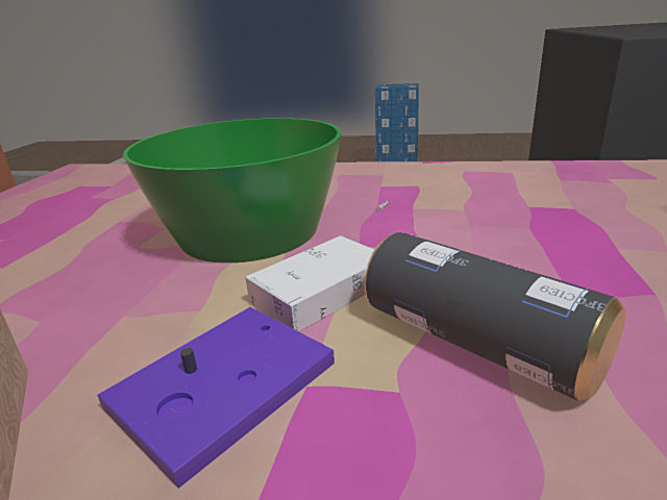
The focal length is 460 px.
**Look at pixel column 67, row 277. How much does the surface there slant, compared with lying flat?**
0°

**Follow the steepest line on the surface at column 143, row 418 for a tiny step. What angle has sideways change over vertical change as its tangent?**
90°

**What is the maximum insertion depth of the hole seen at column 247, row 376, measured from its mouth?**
0.3 centimeters

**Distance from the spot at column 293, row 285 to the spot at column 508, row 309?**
13.6 centimeters

